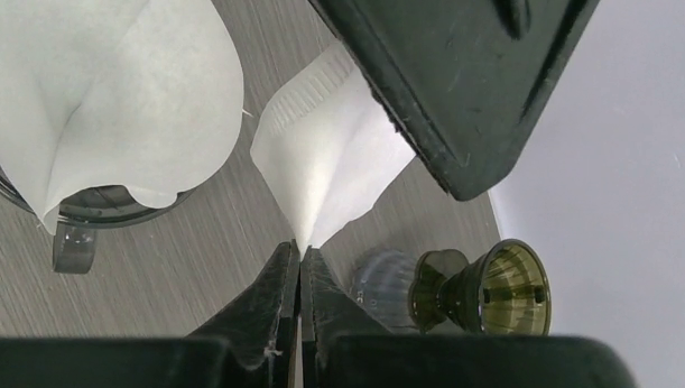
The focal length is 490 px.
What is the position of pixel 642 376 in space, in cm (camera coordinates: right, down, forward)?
(38.4, 23.4, 64.5)

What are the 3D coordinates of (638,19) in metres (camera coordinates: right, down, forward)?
(0.306, -0.181, 0.523)

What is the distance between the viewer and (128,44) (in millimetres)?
213

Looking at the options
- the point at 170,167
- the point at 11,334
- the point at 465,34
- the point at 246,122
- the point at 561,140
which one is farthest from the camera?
the point at 561,140

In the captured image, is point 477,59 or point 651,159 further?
point 651,159

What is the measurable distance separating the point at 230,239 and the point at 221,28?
0.273 metres

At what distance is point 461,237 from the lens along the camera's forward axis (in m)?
0.648

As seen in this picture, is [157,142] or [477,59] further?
[157,142]

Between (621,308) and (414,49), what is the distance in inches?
26.48

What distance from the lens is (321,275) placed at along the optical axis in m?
0.112

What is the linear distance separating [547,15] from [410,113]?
2.7 centimetres

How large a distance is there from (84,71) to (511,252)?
1.179 feet

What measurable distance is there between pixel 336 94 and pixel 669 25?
522mm

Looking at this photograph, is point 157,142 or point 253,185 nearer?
point 157,142

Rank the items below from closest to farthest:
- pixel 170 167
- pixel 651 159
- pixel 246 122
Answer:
pixel 170 167 < pixel 246 122 < pixel 651 159

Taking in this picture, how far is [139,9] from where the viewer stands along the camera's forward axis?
0.657ft

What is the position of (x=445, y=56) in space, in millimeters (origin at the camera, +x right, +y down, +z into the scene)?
(17, -23, 82)

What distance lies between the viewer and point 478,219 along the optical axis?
2.206 ft

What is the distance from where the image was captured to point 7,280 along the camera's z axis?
0.331 meters

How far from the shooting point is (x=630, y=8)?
1.722 feet

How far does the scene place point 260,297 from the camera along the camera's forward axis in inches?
3.77

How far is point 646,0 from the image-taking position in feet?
1.685

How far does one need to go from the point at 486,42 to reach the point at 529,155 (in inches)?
24.15
